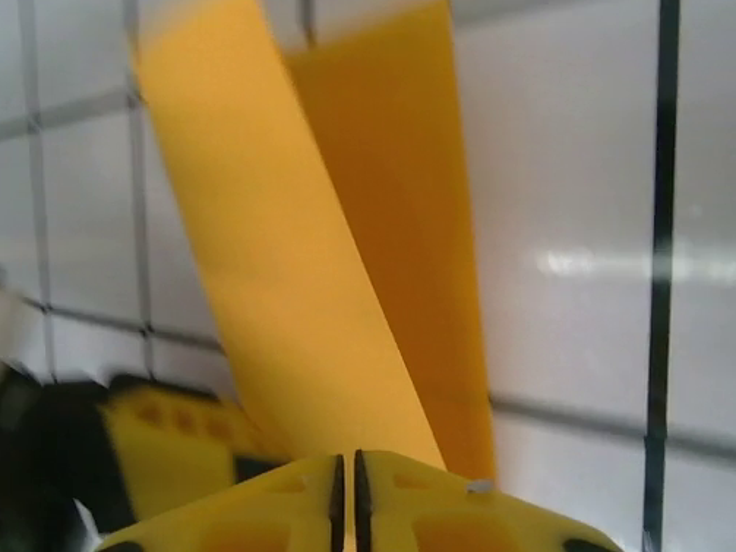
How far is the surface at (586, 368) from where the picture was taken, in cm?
13.6 centimetres
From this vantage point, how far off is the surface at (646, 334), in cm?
12.8 centimetres
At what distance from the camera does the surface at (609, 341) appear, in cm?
13.2 centimetres
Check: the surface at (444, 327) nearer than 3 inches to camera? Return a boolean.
false
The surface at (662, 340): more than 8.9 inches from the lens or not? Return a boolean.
false
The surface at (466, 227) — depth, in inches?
5.9 inches
